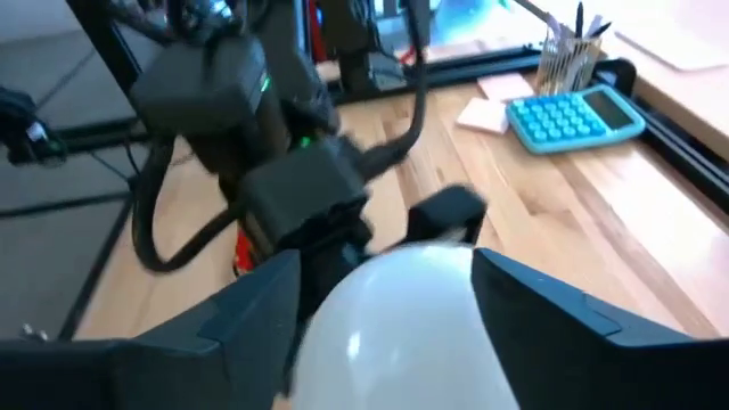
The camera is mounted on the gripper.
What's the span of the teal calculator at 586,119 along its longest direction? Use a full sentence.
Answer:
A ruler laid along the teal calculator at 586,119 would read about 16.3 cm.
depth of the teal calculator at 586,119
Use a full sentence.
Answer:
The depth of the teal calculator at 586,119 is 50.3 cm.
